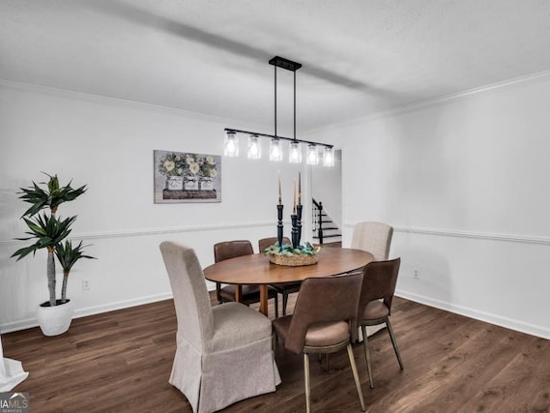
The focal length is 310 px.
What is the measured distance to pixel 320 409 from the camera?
196cm

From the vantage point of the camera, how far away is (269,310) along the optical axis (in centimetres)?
360

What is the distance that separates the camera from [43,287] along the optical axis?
3324 millimetres

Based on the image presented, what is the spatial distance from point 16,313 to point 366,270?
3462 millimetres

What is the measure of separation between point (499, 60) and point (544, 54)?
0.31 meters

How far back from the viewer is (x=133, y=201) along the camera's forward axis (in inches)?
152

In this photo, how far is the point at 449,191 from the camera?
3.61 meters

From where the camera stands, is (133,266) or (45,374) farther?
(133,266)

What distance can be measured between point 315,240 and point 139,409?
244 inches

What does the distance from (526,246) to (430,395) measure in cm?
192

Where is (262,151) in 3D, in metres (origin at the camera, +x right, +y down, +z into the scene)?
(-0.20, -0.89, 5.06)

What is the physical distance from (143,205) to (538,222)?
167 inches

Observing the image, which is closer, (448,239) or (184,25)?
(184,25)

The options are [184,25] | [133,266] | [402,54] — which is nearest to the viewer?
[184,25]

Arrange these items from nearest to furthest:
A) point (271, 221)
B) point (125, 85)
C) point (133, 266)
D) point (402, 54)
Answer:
point (402, 54) → point (125, 85) → point (133, 266) → point (271, 221)

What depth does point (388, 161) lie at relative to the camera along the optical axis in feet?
13.8

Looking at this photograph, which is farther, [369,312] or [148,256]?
[148,256]

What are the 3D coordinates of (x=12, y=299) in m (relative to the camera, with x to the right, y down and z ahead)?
(-2.64, 0.93, 3.17)

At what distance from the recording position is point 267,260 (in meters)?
2.72

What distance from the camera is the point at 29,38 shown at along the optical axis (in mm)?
2262

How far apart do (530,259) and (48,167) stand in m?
4.96

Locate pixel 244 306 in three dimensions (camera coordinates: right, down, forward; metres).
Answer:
(-0.23, 0.75, 2.37)

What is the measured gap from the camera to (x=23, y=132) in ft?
10.5
